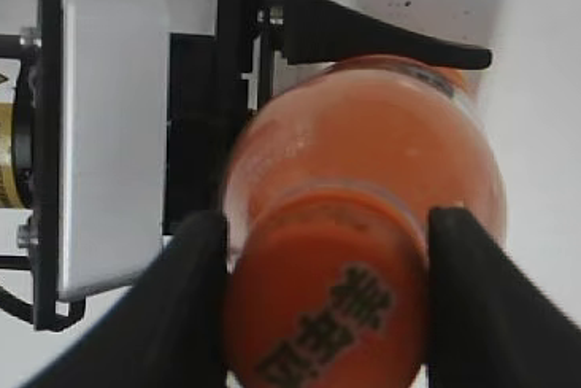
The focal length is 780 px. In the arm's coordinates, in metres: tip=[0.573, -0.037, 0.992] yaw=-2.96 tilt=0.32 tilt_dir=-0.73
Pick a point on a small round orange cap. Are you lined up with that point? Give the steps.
Small round orange cap: pixel (327, 329)
Spot straight below the gripper: (331, 267)
Error right in the picture ≈ 0.003 m
Error up in the picture ≈ -0.002 m
Picture right, in the arm's axes = (cos(yaw), sin(yaw)) = (cos(-2.96), sin(-2.96)) = (-0.984, -0.181)
Picture up, in the arm's axes = (-sin(yaw), cos(yaw)) = (0.181, -0.984)
Move = error right × picture right + error up × picture up = 0.003 × (-0.984, -0.181) + (-0.002) × (0.181, -0.984) = (-0.003, 0.001) m
Goal = tip + move = (0.573, -0.037) + (-0.003, 0.001) = (0.570, -0.036) m
Length of the move = √((-0.003)² + 0.001²) = 0.003 m
Lined up (within 0.02 m)? 0.003 < 0.02, so yes
